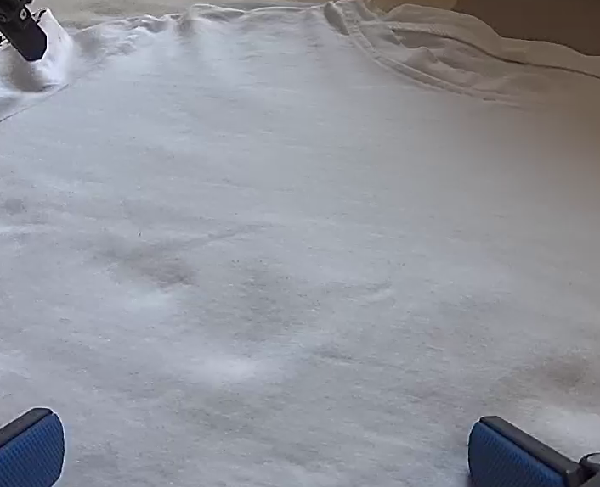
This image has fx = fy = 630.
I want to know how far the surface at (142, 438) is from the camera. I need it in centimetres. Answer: 16.0cm.
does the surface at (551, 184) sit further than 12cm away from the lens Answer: yes
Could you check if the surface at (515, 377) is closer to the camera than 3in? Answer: no
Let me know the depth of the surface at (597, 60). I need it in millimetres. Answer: That's 307mm.
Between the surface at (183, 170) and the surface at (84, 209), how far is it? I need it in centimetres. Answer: Estimated: 4.3cm.
